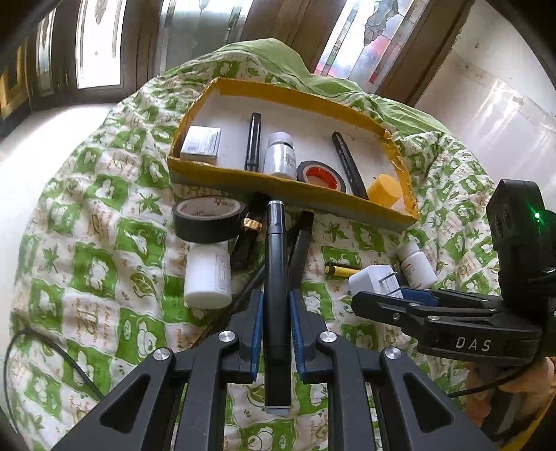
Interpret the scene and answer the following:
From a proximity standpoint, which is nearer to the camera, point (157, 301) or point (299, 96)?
point (157, 301)

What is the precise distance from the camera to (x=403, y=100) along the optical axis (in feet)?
2.80

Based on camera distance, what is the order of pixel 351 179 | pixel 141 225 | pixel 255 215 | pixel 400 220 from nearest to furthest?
pixel 141 225, pixel 255 215, pixel 400 220, pixel 351 179

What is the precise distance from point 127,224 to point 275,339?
14.1cm

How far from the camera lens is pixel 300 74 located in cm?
40.7

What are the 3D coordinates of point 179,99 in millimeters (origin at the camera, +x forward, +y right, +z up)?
(246, -144, 210)

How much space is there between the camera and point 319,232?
21.0 centimetres

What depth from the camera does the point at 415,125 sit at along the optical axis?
41.1 centimetres

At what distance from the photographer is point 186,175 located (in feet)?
0.59

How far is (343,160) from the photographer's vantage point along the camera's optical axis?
0.895 ft

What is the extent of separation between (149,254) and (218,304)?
67 millimetres

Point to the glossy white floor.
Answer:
(41, 146)

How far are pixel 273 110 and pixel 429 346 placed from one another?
0.34m

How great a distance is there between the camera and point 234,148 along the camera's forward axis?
234mm

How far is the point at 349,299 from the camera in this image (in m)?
0.18

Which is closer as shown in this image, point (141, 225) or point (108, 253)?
point (108, 253)

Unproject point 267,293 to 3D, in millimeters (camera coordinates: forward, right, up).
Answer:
(119, -4, -31)

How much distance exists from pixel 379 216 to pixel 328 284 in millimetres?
103
